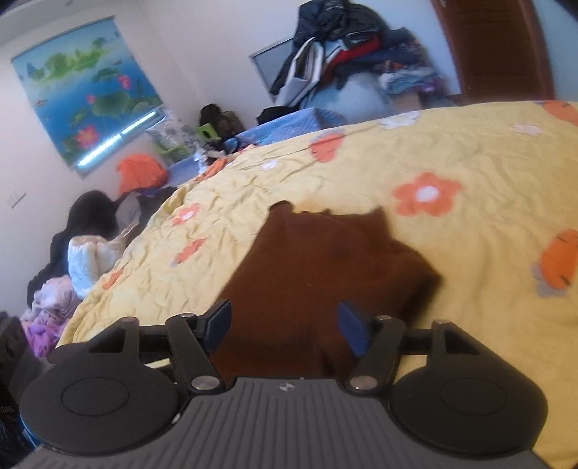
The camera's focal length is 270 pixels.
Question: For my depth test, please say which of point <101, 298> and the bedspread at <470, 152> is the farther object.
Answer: Point <101, 298> is the farther one.

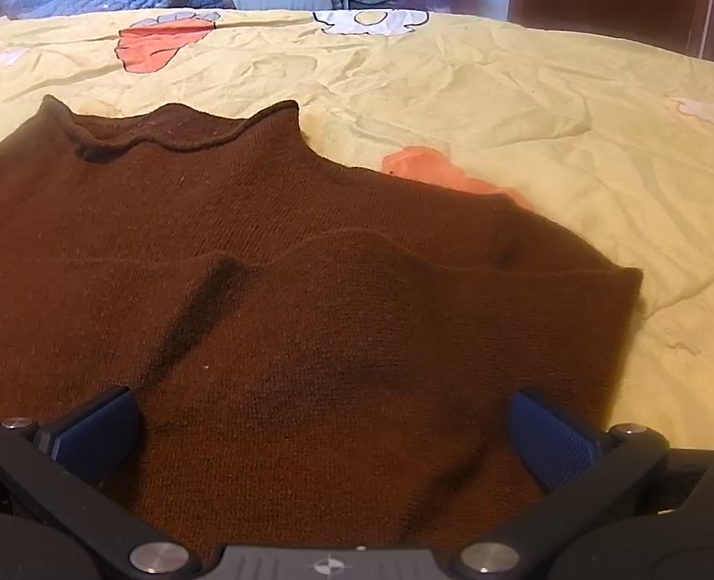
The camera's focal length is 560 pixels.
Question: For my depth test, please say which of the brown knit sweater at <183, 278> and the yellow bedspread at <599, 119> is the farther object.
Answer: The yellow bedspread is the farther one.

